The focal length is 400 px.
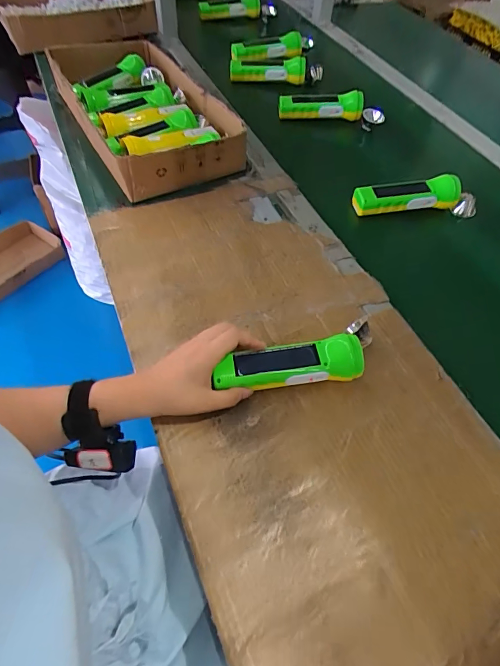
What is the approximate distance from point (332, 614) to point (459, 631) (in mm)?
106

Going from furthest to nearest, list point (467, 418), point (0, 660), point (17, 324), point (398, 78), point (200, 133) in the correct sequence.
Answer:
point (17, 324)
point (398, 78)
point (200, 133)
point (467, 418)
point (0, 660)

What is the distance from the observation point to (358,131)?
2.680ft

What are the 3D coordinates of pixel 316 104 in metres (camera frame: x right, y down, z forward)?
(0.129, -0.444, 0.782)

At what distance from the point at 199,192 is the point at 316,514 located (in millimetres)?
504

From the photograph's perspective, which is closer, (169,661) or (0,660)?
(0,660)

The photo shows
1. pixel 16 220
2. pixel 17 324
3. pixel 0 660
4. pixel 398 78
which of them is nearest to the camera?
pixel 0 660

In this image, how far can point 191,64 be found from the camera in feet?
2.932

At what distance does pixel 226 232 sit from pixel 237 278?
86 mm

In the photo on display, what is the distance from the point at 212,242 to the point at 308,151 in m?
0.552

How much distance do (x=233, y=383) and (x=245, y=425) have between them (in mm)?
46

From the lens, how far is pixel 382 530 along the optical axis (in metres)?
0.375

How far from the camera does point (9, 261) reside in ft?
4.776

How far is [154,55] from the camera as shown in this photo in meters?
0.804

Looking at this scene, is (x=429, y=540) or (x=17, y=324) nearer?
(x=429, y=540)

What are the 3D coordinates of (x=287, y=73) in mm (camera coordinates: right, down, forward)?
(82, -558, 867)

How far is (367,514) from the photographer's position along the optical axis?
38.2 cm

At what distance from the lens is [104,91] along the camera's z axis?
29.08 inches

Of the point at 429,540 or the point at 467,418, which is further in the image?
the point at 467,418

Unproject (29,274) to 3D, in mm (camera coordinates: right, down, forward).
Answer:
(-760, -200, 1388)

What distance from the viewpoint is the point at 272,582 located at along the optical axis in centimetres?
34.8

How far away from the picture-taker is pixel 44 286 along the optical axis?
1392 mm

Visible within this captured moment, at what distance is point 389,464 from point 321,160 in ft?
2.644
